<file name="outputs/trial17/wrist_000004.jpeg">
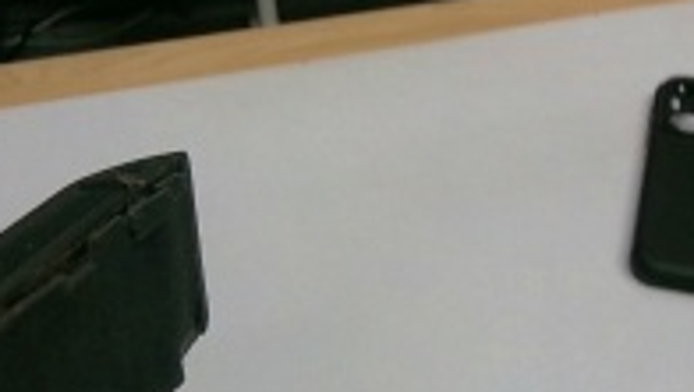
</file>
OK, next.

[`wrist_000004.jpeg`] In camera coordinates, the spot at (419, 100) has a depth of 41.7 cm.
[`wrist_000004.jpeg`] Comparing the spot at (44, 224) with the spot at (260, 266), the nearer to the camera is the spot at (44, 224).
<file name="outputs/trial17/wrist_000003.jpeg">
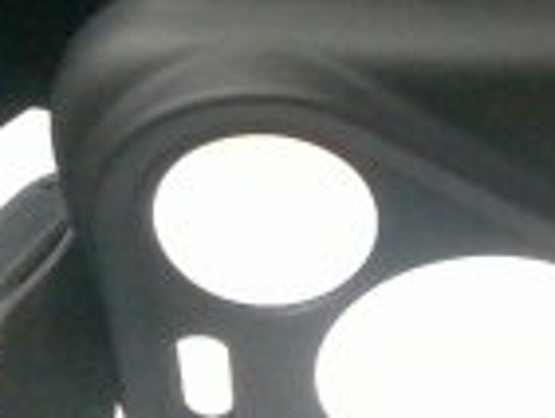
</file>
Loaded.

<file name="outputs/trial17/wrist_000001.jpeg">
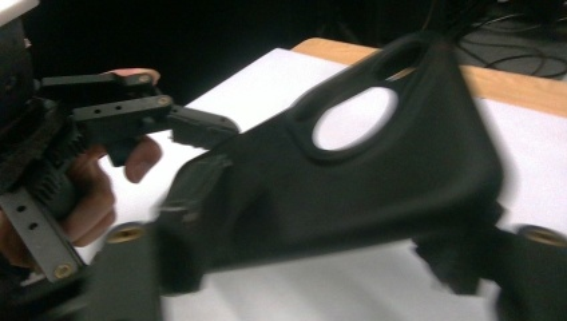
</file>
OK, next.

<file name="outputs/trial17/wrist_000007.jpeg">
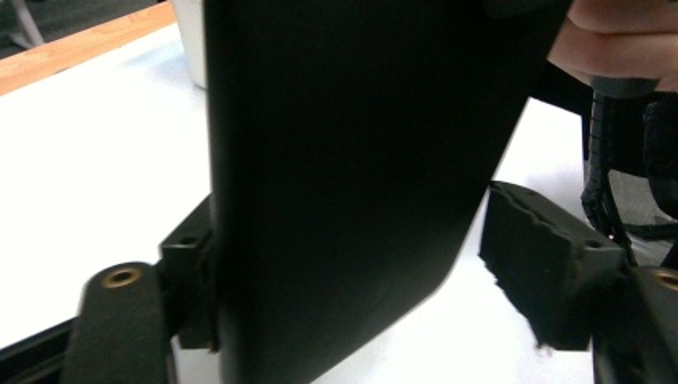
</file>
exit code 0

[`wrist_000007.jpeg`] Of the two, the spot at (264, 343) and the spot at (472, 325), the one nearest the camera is the spot at (264, 343).
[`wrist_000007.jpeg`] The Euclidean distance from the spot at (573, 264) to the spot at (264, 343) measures 6.5 cm.
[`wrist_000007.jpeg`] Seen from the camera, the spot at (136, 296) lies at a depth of 6.1 cm.
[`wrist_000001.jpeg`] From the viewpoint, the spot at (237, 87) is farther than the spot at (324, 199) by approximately 46.0 cm.
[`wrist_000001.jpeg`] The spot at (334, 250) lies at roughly 6.1 cm from the camera.
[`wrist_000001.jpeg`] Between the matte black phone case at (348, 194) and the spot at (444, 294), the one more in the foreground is the matte black phone case at (348, 194).
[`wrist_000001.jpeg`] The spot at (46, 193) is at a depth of 11.3 cm.
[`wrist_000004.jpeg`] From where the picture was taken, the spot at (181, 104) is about 42.4 cm away.
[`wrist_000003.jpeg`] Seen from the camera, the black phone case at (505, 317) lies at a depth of 7.6 cm.
